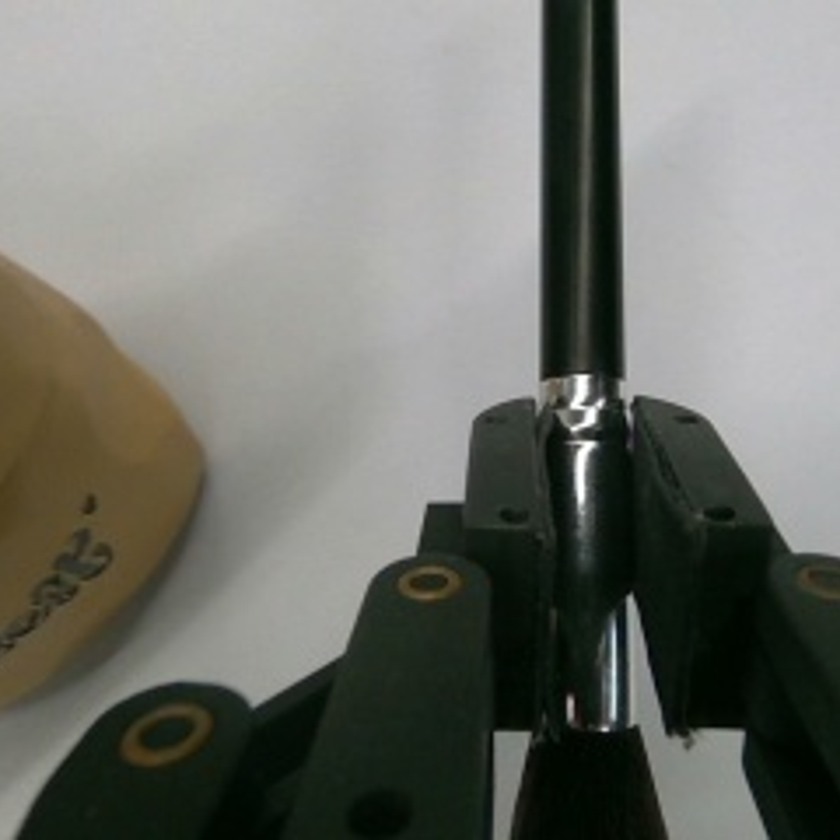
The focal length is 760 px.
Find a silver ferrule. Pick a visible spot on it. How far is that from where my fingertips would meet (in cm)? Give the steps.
Where the fingertips would meet: pixel (573, 470), depth ≈ 11.4 cm
Silver ferrule: pixel (586, 435), depth ≈ 8.8 cm
Forward = object depth - fingertip depth = 8.8 - 11.4 = -2.6 cm
Right of the fingertips ≈ -0.1 cm
Down from the fingertips ≈ -0.6 cm
Distance = √(forward² + right² + down²) = √((-2.6)² + (-0.1)² + (-0.6)²) = 2.7 cm
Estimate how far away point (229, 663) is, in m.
0.152
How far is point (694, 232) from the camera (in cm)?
17.6
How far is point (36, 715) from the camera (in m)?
0.150
